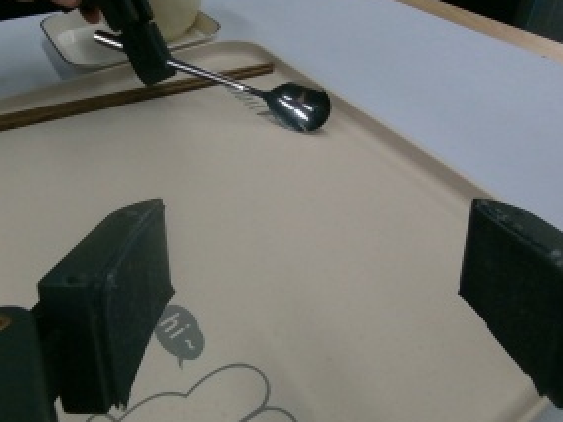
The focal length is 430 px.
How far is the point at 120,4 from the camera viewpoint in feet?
0.97

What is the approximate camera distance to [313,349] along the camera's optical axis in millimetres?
188

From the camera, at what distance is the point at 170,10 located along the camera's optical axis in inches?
15.96

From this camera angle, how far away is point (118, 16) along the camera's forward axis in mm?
298

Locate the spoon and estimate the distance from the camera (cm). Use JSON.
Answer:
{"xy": [299, 104], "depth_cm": 31.6}

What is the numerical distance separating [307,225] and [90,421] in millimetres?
138

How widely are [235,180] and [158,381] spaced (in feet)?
0.44

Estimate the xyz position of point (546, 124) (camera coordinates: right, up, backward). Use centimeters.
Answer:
(20.1, 6.6, -32.1)

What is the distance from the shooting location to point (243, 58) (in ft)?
1.33

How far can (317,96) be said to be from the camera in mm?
319

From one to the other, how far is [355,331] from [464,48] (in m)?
0.35

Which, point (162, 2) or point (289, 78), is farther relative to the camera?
point (162, 2)

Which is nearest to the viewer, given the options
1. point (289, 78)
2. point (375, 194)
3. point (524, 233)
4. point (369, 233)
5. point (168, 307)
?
point (524, 233)

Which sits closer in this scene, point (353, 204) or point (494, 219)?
point (494, 219)

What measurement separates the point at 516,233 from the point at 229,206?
193 millimetres

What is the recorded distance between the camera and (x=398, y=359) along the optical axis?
182 mm

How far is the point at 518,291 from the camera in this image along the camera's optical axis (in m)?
0.08

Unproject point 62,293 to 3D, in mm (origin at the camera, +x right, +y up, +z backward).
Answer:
(-33, -13, -66)
